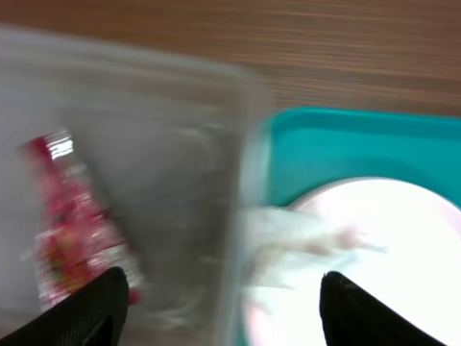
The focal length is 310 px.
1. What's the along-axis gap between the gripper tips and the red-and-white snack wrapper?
9.0 centimetres
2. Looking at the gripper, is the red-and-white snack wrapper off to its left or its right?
left
